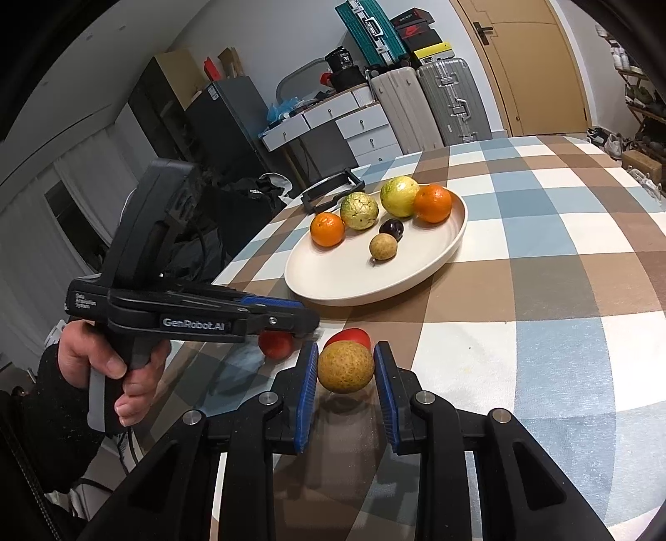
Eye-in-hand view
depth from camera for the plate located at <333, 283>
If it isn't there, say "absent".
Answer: ~25.4 cm
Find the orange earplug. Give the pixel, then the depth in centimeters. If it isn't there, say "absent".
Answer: absent
